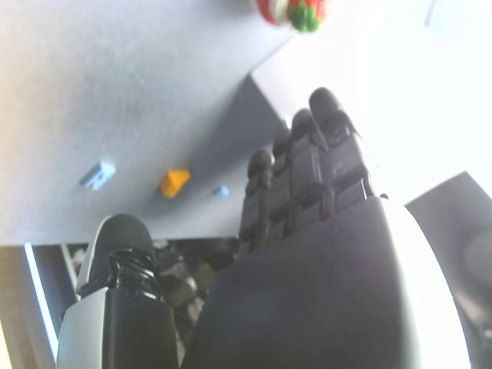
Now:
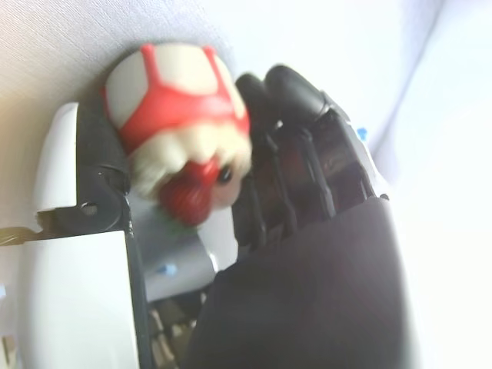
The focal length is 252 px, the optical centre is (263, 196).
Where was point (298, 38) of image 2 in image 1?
out of view
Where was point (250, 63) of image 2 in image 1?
out of view
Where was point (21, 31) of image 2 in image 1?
out of view
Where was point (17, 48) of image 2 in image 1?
out of view
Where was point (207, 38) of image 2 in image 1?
out of view
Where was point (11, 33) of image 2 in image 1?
out of view
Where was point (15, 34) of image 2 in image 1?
out of view
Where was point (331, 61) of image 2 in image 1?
out of view
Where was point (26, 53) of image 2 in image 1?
out of view
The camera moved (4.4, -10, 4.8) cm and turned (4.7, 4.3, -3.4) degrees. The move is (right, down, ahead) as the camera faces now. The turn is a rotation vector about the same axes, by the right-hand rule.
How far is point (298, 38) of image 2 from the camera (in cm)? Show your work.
In image 1: out of view, so can't triangulate
Depth ≈ 14.6 cm
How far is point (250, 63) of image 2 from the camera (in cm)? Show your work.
In image 1: out of view, so can't triangulate
Depth ≈ 14.4 cm
